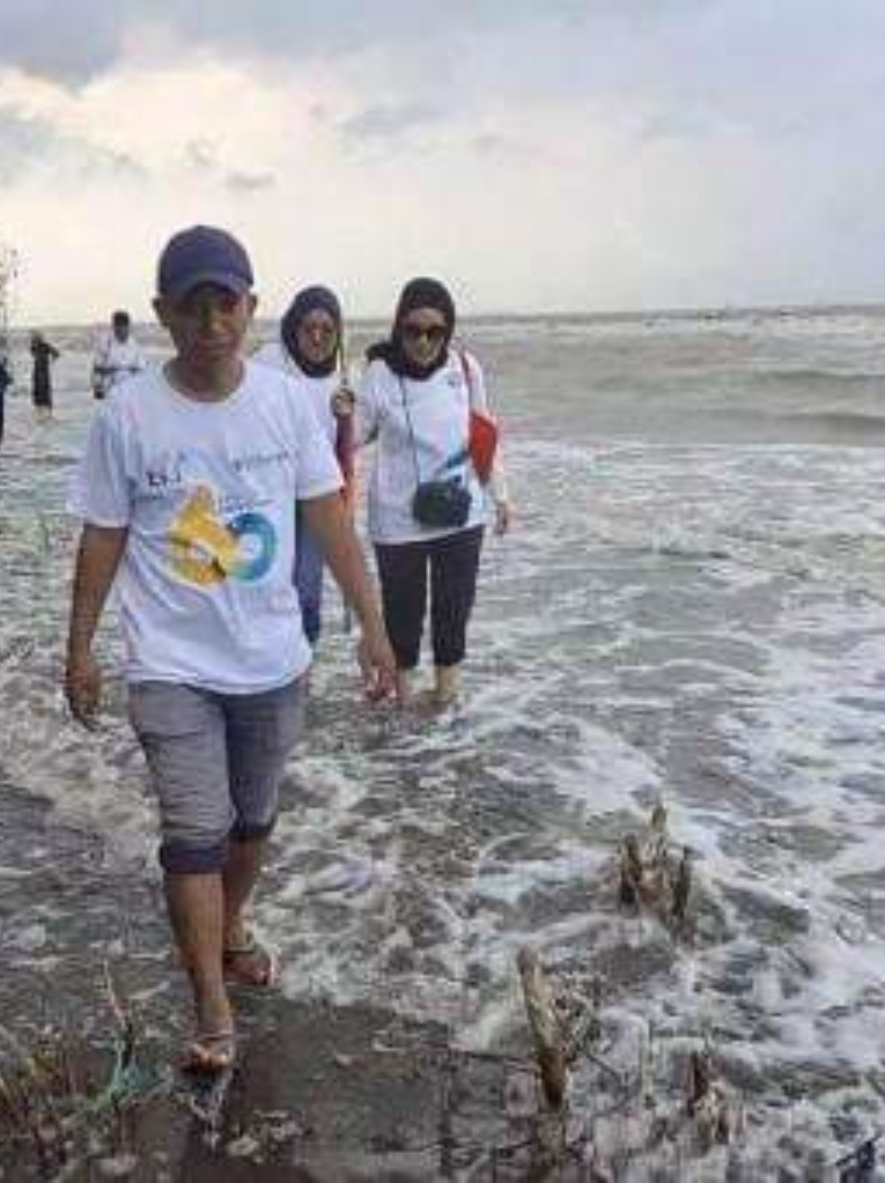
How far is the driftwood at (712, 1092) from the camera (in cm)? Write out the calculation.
Endpoints: (691, 1050), (728, 1144)
Real span: about 20.9 cm
Apparent span = sqrt((728 - 691)^2 + (1144 - 1050)^2) = 101 px
Focal length: about 1410 px
Depth = focal length * real span / apparent span = 1410 * 20.9 / 101 = 291.8 cm
